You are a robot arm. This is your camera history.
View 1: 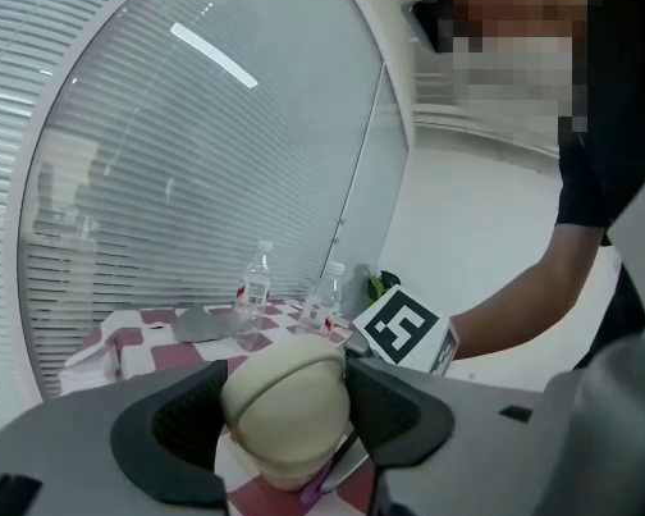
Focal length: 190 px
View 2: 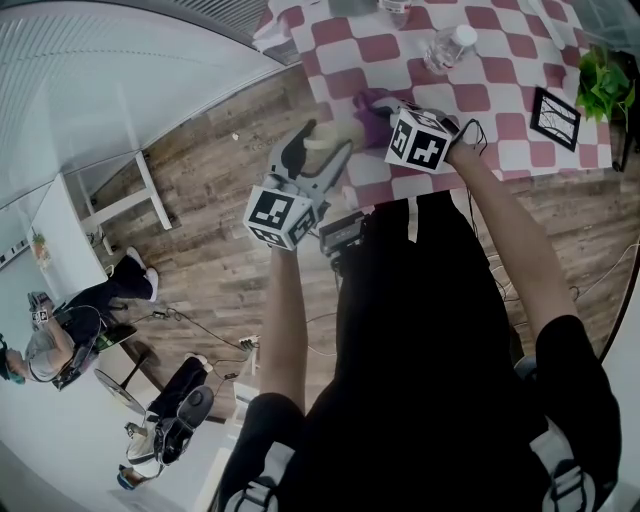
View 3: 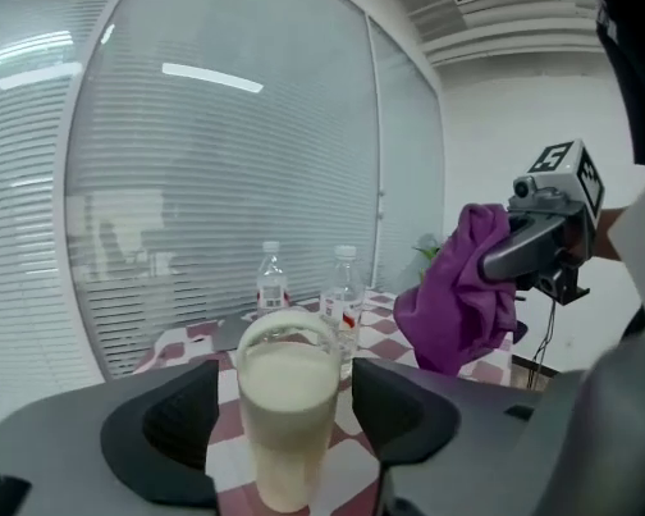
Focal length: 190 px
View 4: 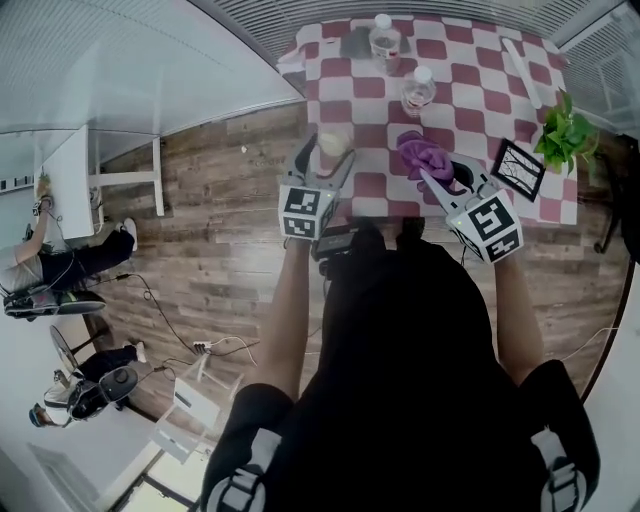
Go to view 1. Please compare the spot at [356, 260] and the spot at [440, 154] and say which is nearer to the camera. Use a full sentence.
The spot at [356, 260] and the spot at [440, 154] differ in depth, and the closer of them is the spot at [356, 260].

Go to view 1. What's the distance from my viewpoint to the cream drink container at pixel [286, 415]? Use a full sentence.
The z-distance from the camera to the cream drink container at pixel [286, 415] is 6.5 cm.

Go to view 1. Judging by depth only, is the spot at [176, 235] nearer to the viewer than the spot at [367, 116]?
yep

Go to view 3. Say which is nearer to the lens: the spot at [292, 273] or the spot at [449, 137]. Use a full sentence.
Looking at the spot at [292, 273] and the spot at [449, 137], what sits nearer the lens is the spot at [292, 273].

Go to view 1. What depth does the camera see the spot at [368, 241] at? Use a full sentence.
Looking through the camera, the spot at [368, 241] is about 154.7 cm away.

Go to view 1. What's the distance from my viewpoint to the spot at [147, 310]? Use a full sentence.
The scene depth at the spot at [147, 310] is 32.1 cm.

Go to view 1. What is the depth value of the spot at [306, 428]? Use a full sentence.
The estimated depth of the spot at [306, 428] from the camera is 6.6 cm.

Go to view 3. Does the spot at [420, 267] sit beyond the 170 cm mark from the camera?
nope

